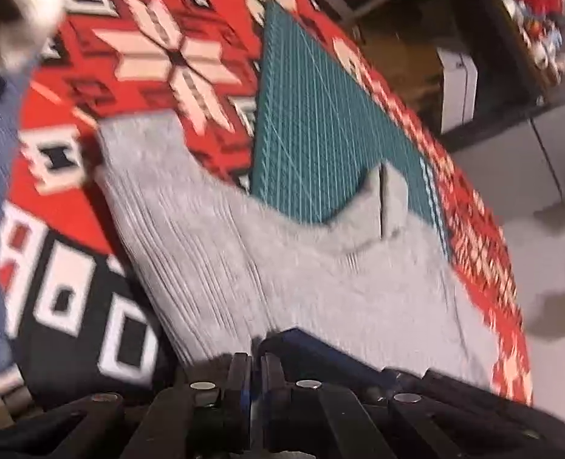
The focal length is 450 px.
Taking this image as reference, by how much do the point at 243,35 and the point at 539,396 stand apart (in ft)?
5.46

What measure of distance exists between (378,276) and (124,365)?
0.18 meters

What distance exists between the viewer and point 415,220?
1.310ft

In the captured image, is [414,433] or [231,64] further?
[231,64]

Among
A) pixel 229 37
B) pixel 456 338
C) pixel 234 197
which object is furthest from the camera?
pixel 456 338

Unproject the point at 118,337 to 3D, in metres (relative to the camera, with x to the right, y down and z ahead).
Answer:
(-0.060, 0.039, 0.153)

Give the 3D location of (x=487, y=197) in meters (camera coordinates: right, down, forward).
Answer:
(0.828, -0.136, 1.696)

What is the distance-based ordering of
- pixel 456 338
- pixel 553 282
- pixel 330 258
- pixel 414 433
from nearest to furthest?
pixel 414 433 → pixel 330 258 → pixel 456 338 → pixel 553 282

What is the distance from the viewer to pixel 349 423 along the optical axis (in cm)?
8.2

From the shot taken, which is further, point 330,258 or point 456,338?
point 456,338

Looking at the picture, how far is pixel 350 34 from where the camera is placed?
144.1 cm

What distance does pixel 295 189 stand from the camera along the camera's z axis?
278 mm

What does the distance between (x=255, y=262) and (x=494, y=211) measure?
5.942 feet

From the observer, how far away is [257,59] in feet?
1.01

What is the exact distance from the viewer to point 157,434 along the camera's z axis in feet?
0.24

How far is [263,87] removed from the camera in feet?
0.96

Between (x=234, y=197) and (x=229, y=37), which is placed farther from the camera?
(x=229, y=37)

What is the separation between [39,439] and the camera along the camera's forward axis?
0.07m

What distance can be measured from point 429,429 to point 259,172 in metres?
0.19

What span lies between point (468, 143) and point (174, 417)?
63.29 inches

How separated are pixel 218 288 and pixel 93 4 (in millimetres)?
162

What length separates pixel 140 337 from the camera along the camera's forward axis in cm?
16.1

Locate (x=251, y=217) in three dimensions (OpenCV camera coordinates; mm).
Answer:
(-14, -6, 208)
